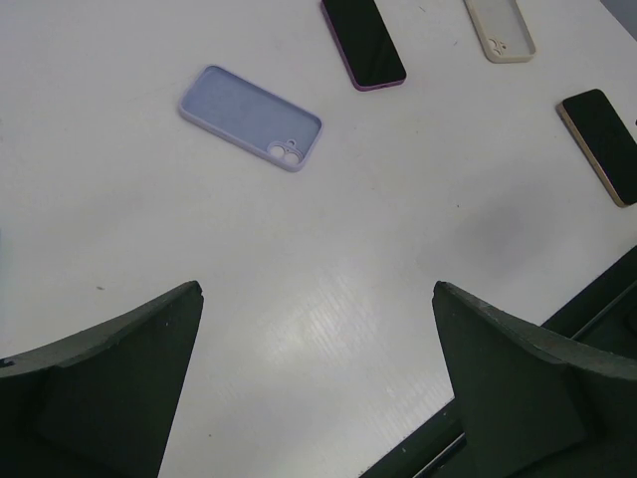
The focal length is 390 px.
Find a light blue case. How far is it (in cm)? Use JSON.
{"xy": [222, 104], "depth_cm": 43.2}
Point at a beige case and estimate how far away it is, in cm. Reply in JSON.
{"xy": [499, 20], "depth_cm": 54.9}
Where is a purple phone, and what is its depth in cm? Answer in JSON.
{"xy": [368, 50], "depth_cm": 48.6}
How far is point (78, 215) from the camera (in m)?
0.374
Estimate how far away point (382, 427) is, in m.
0.365
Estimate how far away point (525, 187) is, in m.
0.472
